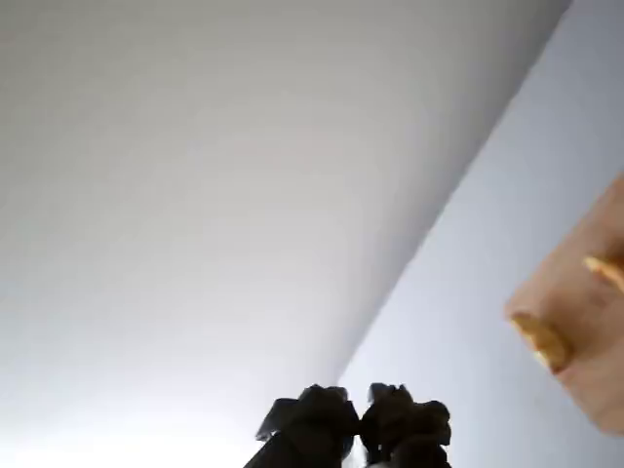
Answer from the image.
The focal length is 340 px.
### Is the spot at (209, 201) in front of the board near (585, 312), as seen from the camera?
No.

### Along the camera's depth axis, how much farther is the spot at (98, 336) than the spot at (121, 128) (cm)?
9.9

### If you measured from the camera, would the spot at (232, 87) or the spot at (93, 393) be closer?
spot at (232, 87)

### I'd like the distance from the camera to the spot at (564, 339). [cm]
30.5

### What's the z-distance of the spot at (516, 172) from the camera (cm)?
37.5

